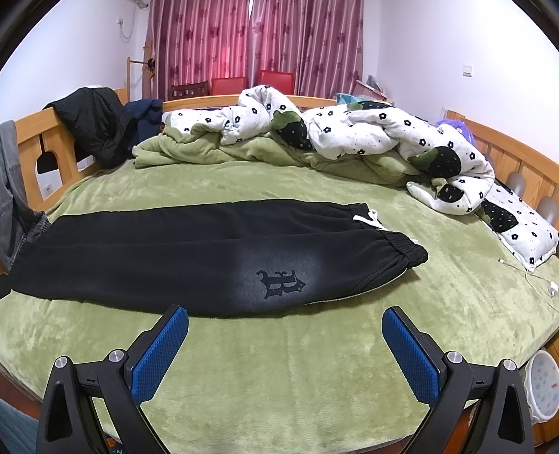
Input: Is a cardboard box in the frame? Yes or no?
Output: No.
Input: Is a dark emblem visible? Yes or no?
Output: Yes.
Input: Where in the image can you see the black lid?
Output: Black lid not visible.
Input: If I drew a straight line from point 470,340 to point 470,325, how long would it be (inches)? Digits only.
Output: 1.3
